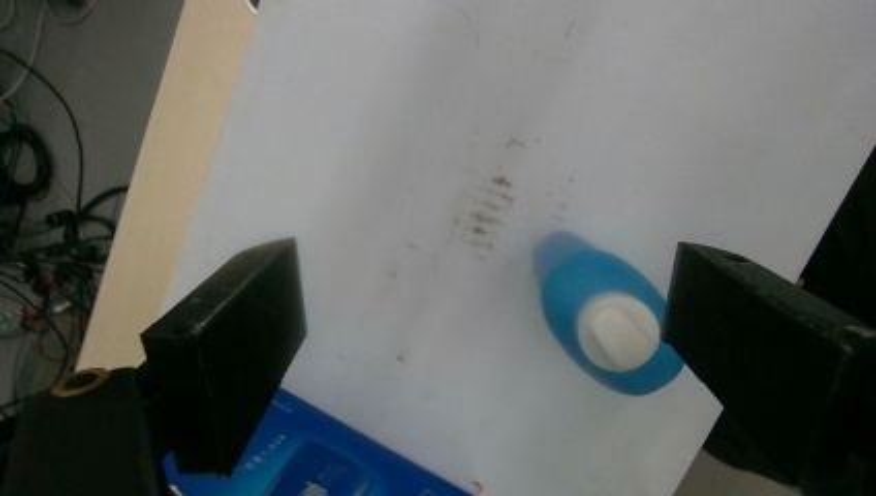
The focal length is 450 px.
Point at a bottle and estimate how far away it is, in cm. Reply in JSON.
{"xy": [608, 333], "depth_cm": 18.4}
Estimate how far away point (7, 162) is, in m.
1.416
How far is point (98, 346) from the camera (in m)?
0.488
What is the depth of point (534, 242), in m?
0.374
